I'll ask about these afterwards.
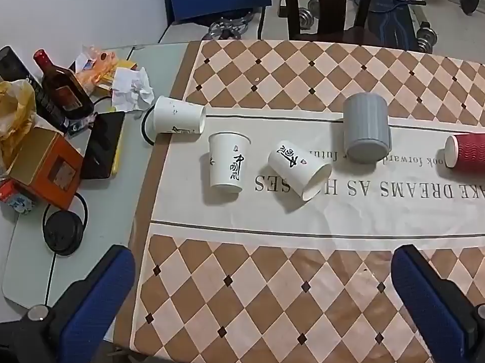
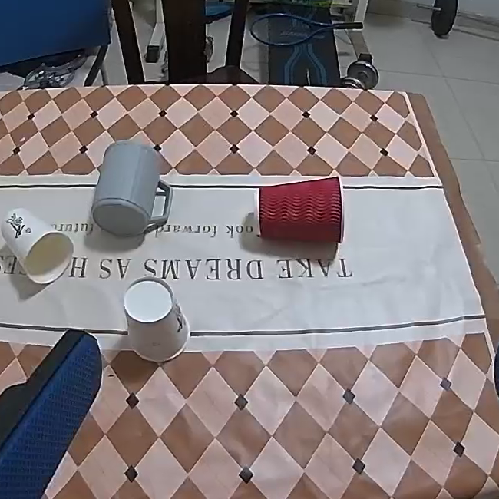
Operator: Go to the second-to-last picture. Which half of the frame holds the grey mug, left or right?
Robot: right
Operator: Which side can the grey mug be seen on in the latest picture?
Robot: left
